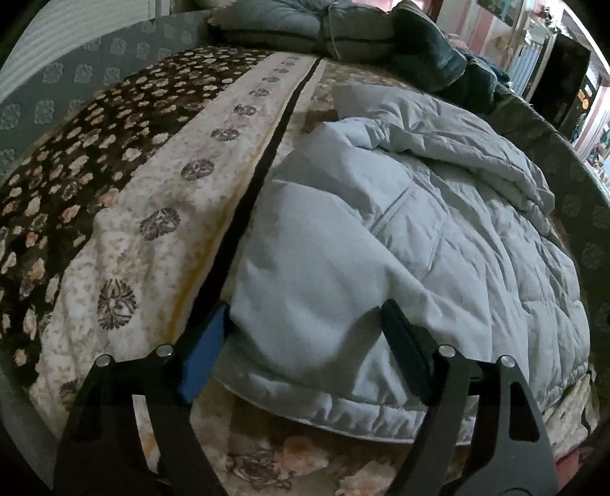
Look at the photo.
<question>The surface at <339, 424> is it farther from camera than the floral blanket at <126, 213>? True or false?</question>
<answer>false</answer>
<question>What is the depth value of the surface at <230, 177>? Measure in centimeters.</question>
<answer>26.4cm</answer>
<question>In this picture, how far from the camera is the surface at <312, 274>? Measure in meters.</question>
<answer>0.124m</answer>
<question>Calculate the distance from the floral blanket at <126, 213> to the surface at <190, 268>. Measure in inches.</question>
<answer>4.8in</answer>
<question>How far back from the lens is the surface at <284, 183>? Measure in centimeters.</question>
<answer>15.7cm</answer>
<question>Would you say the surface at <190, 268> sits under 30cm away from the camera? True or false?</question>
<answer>true</answer>
